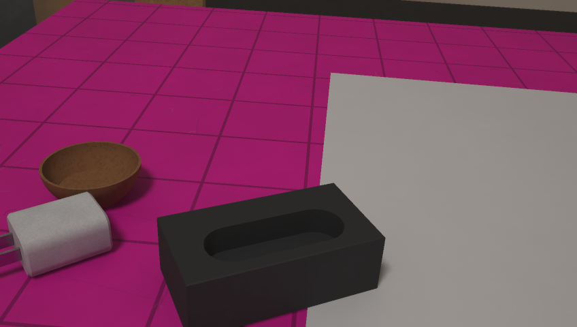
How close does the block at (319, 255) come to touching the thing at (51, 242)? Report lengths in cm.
2.6 cm

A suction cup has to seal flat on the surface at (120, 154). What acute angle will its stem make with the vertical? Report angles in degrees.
71 deg

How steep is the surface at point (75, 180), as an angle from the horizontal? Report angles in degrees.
0 deg

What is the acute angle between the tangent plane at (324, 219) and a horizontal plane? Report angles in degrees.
90 deg

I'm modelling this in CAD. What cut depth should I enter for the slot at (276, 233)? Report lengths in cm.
1.3 cm

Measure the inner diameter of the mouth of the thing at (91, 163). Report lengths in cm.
4.9 cm

